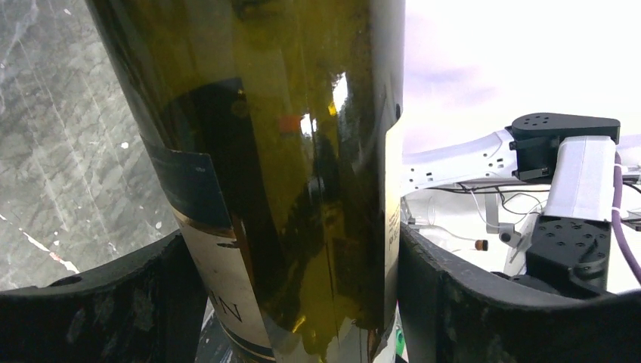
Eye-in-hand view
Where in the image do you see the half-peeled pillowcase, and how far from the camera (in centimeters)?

I can't spot any half-peeled pillowcase.

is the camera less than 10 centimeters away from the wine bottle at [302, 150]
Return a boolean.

True

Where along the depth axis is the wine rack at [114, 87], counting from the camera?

I don't see any wine rack in this image.

